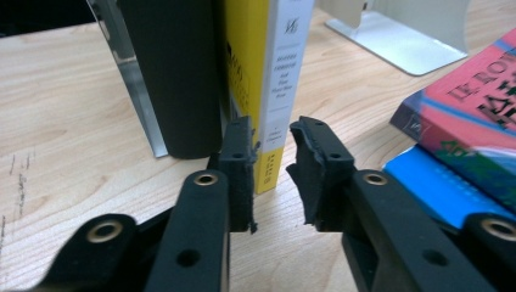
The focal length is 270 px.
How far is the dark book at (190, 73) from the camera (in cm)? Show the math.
True size ≈ 3.7 cm
Edge pixels: (145, 82), (218, 68)
Apparent size = √((218 - 145)² + (82 - 68)²) = 74 px
Depth = focal length × true size / apparent size = 270 × 3.7 / 74 = 13.5 cm
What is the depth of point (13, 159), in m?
0.176
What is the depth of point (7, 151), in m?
0.180
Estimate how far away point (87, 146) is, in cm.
18.4
